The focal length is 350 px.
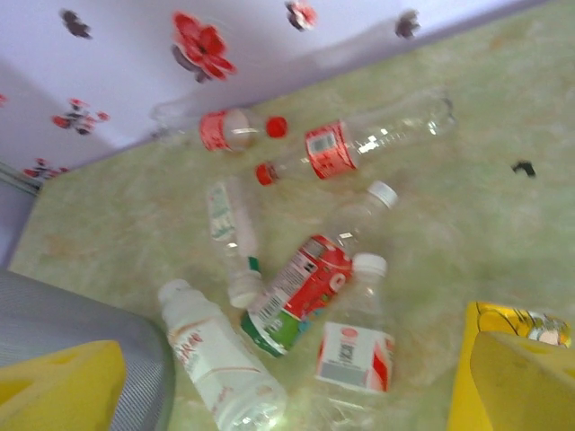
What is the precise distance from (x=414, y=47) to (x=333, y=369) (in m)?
0.438

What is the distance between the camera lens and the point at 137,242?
22.34 inches

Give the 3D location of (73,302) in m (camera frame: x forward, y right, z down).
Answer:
(0.347, -0.217, 0.086)

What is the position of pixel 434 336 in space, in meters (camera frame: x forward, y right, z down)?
(0.323, 0.134, 0.112)

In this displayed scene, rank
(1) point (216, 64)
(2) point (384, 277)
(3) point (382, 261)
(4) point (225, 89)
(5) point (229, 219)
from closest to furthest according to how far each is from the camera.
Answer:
(3) point (382, 261), (2) point (384, 277), (5) point (229, 219), (1) point (216, 64), (4) point (225, 89)

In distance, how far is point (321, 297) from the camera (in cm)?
34.1

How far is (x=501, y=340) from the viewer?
0.082 meters

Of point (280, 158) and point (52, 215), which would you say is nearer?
point (280, 158)

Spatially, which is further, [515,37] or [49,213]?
[49,213]

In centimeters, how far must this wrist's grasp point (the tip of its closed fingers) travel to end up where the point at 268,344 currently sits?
25.6

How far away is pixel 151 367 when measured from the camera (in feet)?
1.310

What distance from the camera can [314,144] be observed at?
408mm

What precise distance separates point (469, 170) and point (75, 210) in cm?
70.3

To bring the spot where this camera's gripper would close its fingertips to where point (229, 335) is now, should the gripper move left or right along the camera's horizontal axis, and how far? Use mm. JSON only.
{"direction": "left", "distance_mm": 65}

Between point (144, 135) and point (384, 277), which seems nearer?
point (384, 277)

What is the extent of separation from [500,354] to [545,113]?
0.385 metres

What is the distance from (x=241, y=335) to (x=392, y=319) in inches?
6.93

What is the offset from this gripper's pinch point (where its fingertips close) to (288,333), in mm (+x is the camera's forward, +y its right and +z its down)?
(244, -3, 77)

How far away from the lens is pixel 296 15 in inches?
18.54

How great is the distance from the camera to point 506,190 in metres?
0.349

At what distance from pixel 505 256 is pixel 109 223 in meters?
0.608

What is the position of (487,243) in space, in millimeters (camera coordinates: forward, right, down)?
(336, 191, 27)

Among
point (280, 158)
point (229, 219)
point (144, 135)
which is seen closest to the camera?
point (229, 219)

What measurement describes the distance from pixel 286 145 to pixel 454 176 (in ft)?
0.771

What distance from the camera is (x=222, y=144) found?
516 mm

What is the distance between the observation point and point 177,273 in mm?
500

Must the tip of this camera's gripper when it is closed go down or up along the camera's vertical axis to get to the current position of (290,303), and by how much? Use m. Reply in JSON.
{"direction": "down", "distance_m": 0.048}
